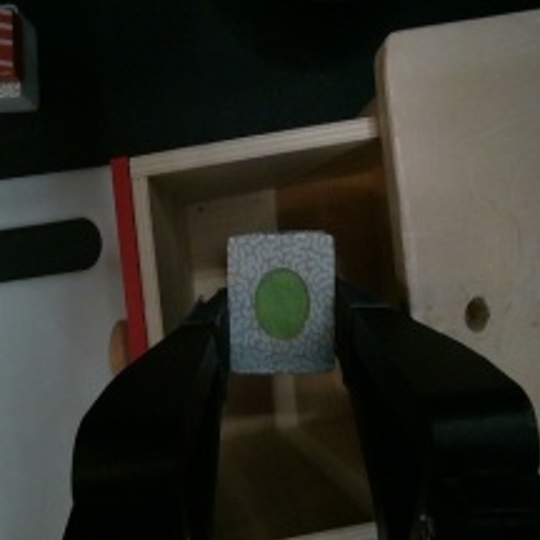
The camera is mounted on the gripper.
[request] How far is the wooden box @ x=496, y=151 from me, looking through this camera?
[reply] About 14.5 cm from the camera.
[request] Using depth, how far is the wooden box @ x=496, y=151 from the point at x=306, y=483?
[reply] Roughly 13.0 cm in a straight line.
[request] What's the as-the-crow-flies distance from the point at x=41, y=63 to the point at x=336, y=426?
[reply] Approximately 24.0 cm.
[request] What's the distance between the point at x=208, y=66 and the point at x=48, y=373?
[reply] Roughly 17.1 cm.
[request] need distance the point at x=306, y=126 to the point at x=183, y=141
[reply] That's roughly 7.7 cm.
